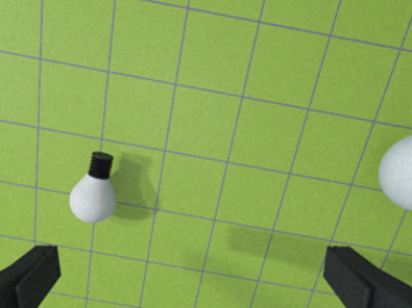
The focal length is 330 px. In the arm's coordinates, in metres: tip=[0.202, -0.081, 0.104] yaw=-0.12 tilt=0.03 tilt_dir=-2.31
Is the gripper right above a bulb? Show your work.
Bulb: pixel (95, 190)
Spot straight below the gripper: (193, 208)
Error right in the picture ≈ -0.051 m
Error up in the picture ≈ 0.017 m
Picture right, in the arm's axes = (cos(yaw), sin(yaw)) = (cos(-0.12), sin(-0.12)) = (0.993, -0.120)
Picture up, in the arm's axes = (-sin(yaw), cos(yaw)) = (0.120, 0.993)
Move = error right × picture right + error up × picture up = -0.051 × (0.993, -0.120) + 0.017 × (0.120, 0.993) = (-0.049, 0.023) m
Goal = tip + move = (0.202, -0.081) + (-0.049, 0.023) = (0.153, -0.058) m
Length of the move = √((-0.049)² + 0.023²) = 0.054 m
Lined up (within 0.02 m)? 0.054 ≥ 0.02, so no
